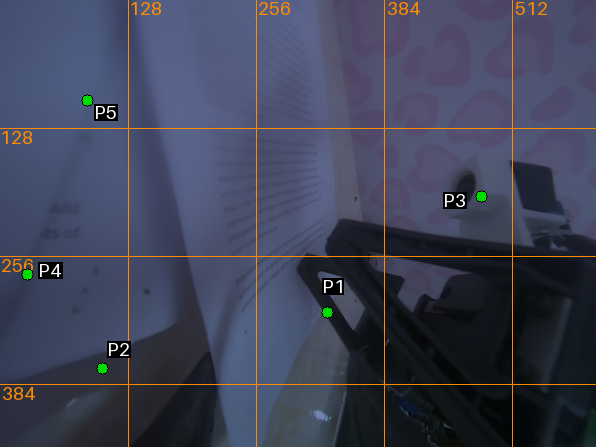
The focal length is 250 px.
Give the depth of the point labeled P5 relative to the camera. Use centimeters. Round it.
7
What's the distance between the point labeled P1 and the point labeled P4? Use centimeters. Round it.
16
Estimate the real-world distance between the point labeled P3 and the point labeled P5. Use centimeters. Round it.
18
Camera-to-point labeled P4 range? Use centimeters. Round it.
6
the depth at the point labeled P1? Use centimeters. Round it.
18
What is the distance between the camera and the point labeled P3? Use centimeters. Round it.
15
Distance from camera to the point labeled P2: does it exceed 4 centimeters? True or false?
True.
